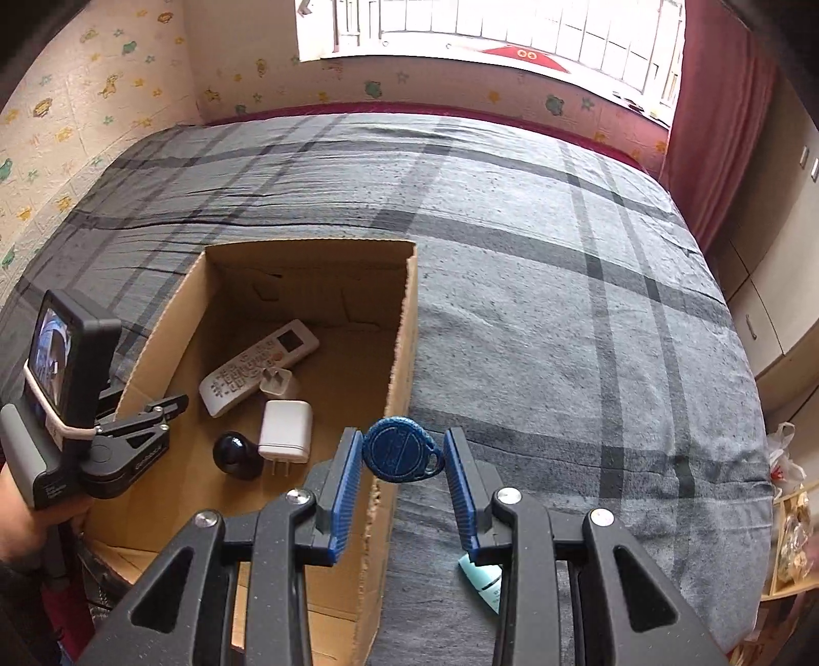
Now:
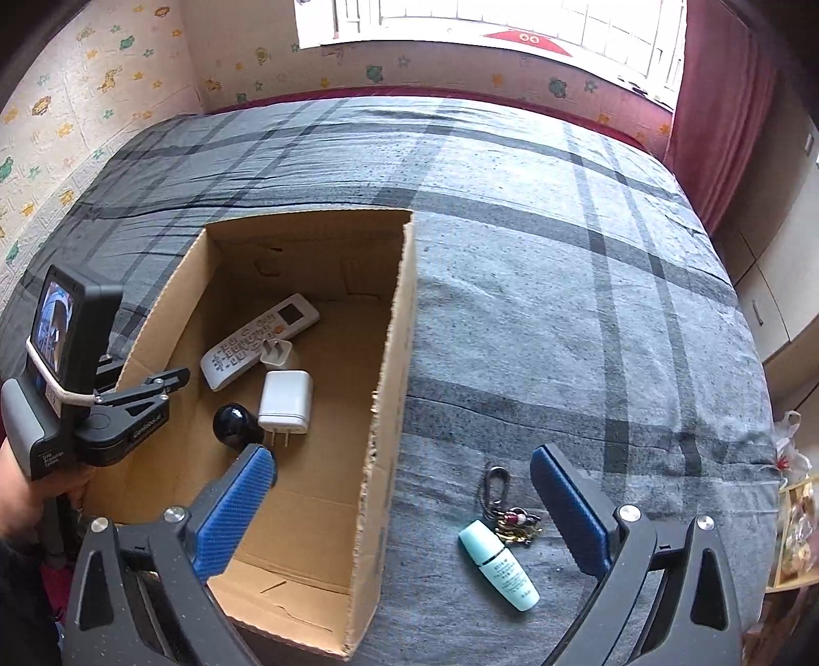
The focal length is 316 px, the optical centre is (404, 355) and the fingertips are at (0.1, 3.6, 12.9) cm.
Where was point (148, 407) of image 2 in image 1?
[149, 438]
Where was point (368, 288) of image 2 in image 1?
[369, 316]
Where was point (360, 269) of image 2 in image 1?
[361, 296]
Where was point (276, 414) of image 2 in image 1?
[276, 445]
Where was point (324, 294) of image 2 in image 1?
[324, 320]
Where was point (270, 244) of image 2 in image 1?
[270, 269]
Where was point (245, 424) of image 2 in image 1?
[246, 453]
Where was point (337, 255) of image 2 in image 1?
[337, 282]
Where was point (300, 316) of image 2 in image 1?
[299, 344]
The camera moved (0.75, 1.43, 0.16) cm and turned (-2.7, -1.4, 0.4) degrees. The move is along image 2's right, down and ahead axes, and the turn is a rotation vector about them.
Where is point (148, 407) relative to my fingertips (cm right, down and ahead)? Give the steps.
Match in image 1: (149, 438)
Lens distortion: noticeable, but triangulation still works here
Corrected for the turn = (149, 438) rotated by (2.7, 1.4, -0.4) degrees = (165, 423)
Disparity in x = 165 - 148 = 17 px
Pixels from centre = 165 - 404 = -239 px
Depth = (focal length × move right - pixels from centre × move ahead) / disparity = (316 × 0.75 - (-239) × 0.16) / 17 = (237 - (-38.24)) / 17 = 275.24 / 17 = 16.2 cm
Right of the camera ≈ -17.5 cm
Down from the camera ≈ 3.5 cm
From the fingertips = (right, down, depth) - fingertips = (-17.5, 3.5, 16.2) - (0.1, 3.6, 12.9) = (-17.6, -0.1, 3.3) cm
Would the fingertips close on that exact spot? no
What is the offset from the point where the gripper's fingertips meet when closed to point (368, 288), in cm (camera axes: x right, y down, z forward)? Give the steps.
Match in image 1: (369, 316)
Lens distortion: too large to triangulate
Depth by eye ≈ 31.1 cm
Right of the camera ≈ -3.6 cm
Down from the camera ≈ -6.8 cm
From the fingertips = (right, down, depth) - fingertips = (-3.6, -6.8, 31.1) - (0.1, 3.6, 12.9) = (-3.7, -10.4, 18.2) cm
Would the fingertips close on that exact spot? no
